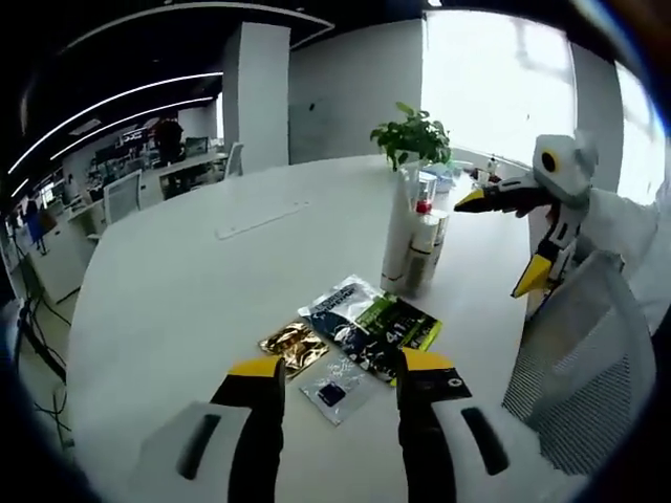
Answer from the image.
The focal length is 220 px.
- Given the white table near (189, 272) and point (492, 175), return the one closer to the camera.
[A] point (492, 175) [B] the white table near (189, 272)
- B
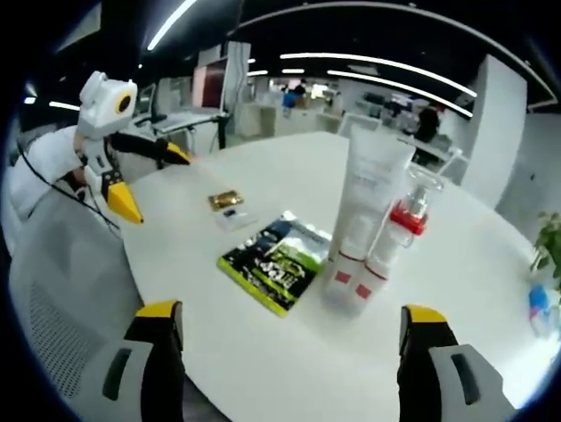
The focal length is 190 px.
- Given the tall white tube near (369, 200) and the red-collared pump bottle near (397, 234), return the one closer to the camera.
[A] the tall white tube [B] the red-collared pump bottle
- B
